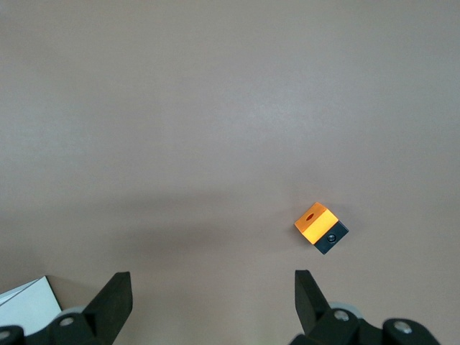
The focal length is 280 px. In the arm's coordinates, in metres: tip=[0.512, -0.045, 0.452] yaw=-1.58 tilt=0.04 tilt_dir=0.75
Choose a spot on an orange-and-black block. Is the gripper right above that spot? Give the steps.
Orange-and-black block: pixel (319, 226)
Where the gripper would land: (231, 183)
Gap right in the picture: about 0.177 m
Gap up in the picture: about -0.081 m
Picture right, in the arm's axes = (cos(yaw), sin(yaw)) = (cos(-1.58), sin(-1.58)) = (-0.009, -1.000)
Picture up, in the arm's axes = (-sin(yaw), cos(yaw)) = (1.000, -0.009)
Move = gap right * picture right + gap up * picture up = 0.177 * (-0.009, -1.000) + (-0.081) * (1.000, -0.009) = (-0.083, -0.176) m
New position = tip + move = (0.512, -0.045) + (-0.083, -0.176) = (0.429, -0.221) m
Length of the move = sqrt((-0.083)^2 + (-0.176)^2) = 0.195 m
Lined up (within 0.02 m)? 0.195 >= 0.02, so no
